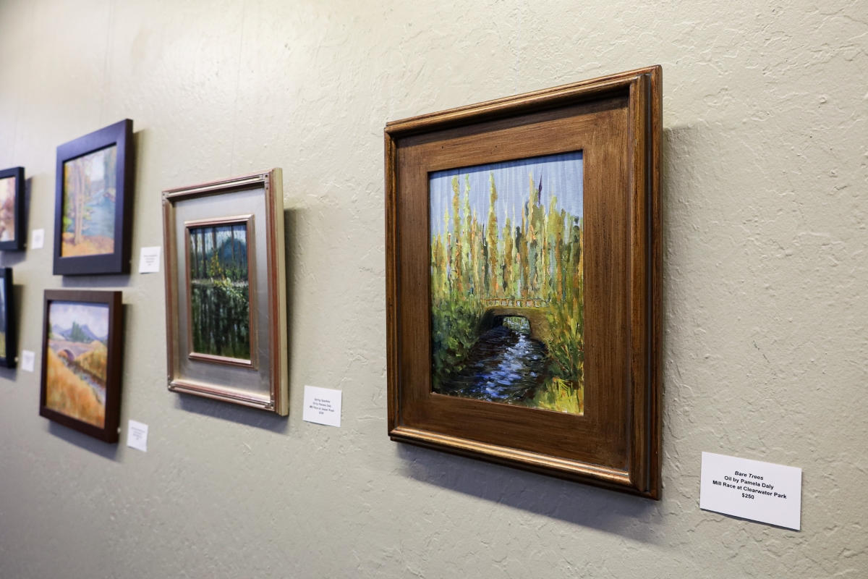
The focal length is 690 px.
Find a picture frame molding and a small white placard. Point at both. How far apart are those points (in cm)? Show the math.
Picture frame molding: pixel (634, 274), depth ~ 62.5 cm
Small white placard: pixel (751, 490), depth ~ 60.0 cm
Difference across the image ~ 21.0 cm
Depth difference = 62.5 - 60.0 = 2.5 cm
Total distance = sqrt(difference across the image**2 + depth difference**2) = sqrt(21.0**2 + 2.5**2) = 21.1 cm
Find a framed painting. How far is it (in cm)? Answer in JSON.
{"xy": [530, 282], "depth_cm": 69.4}
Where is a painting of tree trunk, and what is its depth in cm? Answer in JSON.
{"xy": [509, 281], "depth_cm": 70.7}
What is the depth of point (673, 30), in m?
0.645
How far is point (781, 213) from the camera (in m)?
0.593
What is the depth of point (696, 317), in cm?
63.0
